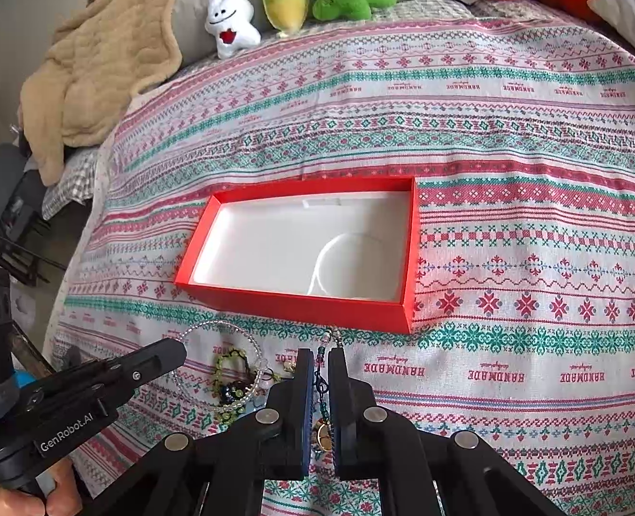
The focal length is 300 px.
From the camera, how far is the spot at pixel [371, 443], in centimetres? -> 6.3cm
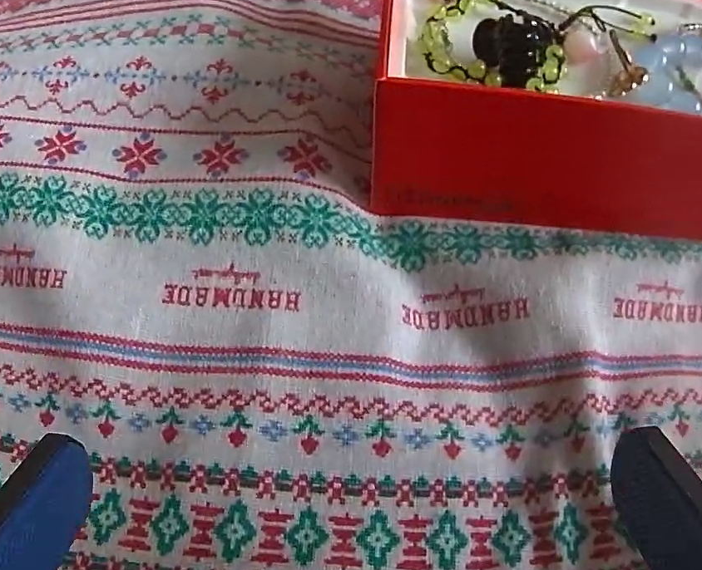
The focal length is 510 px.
From the camera, how far is the spot at pixel [574, 244], in centimetres? -> 18.7cm
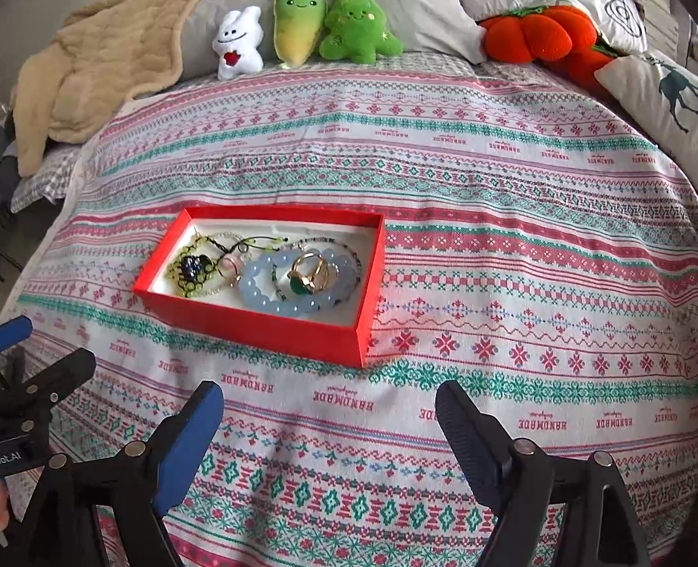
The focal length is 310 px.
From the camera, how far is the spot at pixel [329, 191], in centimetres? -> 29.3cm
